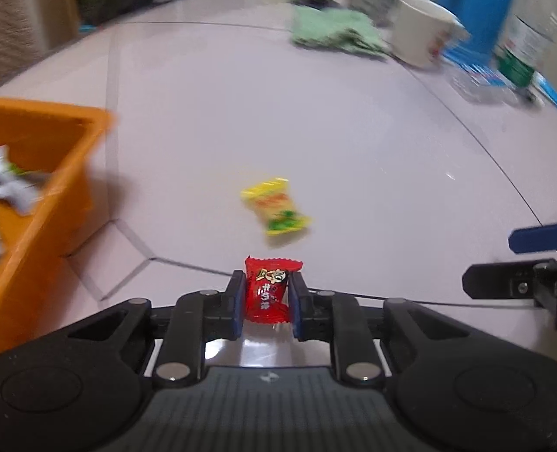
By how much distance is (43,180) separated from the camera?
7.35 inches

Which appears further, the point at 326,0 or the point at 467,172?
the point at 326,0

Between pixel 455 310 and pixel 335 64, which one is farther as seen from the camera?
pixel 335 64

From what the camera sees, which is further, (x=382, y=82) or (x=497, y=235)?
(x=382, y=82)

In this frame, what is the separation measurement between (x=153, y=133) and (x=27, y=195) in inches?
4.85

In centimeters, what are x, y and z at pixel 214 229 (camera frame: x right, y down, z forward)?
(-4.4, 0.2, 21.8)

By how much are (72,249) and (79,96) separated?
0.196 meters

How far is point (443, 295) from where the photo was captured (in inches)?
8.08

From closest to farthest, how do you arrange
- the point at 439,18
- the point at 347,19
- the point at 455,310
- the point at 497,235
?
the point at 455,310 < the point at 497,235 < the point at 439,18 < the point at 347,19

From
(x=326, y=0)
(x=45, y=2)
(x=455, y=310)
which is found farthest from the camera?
(x=45, y=2)

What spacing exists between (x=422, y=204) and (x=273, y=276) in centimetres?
15.6

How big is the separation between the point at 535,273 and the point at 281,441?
139mm

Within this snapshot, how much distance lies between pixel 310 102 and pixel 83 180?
221 mm

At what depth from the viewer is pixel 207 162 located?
0.820ft

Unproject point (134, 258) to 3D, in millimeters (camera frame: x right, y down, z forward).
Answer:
(-95, 23, 200)

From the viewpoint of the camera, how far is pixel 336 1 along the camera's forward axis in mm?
500

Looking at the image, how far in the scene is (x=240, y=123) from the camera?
0.277 meters

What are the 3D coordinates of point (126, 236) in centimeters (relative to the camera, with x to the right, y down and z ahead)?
(-10.5, 0.9, 20.8)

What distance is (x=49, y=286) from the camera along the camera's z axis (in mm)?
178

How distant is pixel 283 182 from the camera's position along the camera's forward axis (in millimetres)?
232

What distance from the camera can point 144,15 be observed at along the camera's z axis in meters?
0.411

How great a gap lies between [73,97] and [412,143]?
362 mm

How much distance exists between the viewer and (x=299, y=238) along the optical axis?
0.221 m
